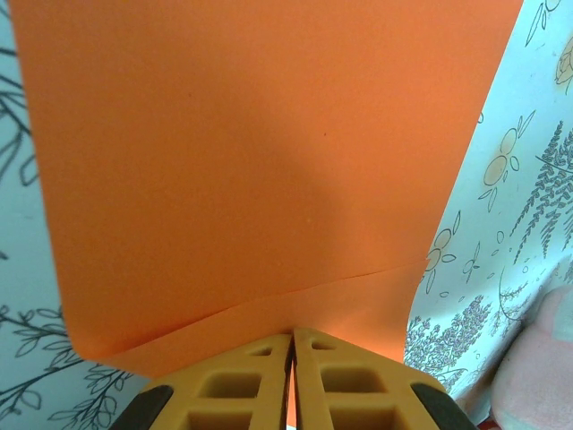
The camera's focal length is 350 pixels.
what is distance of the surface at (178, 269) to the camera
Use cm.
around 6.4 cm

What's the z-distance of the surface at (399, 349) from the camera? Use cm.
around 12.9 cm

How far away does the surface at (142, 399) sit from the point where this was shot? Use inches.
around 2.3 in

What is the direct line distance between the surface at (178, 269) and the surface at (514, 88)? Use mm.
around 107 mm

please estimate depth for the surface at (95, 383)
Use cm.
around 6.5 cm

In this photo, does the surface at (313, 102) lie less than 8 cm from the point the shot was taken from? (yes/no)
yes

